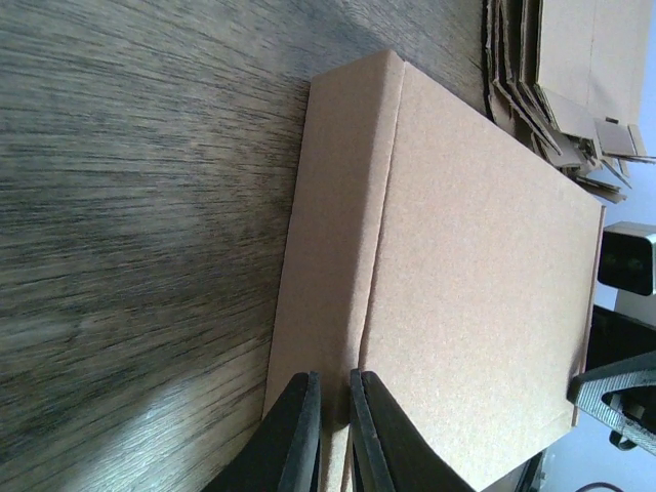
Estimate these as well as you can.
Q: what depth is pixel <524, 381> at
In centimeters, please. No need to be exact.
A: About 17 centimeters.
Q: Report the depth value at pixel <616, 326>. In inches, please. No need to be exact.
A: It's roughly 11 inches from the lens.
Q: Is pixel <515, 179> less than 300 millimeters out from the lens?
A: Yes
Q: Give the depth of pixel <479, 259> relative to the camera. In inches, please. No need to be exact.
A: I'd estimate 5 inches.
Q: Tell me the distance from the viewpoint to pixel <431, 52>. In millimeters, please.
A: It's 180 millimeters away.
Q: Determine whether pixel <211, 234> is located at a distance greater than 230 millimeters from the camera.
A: No
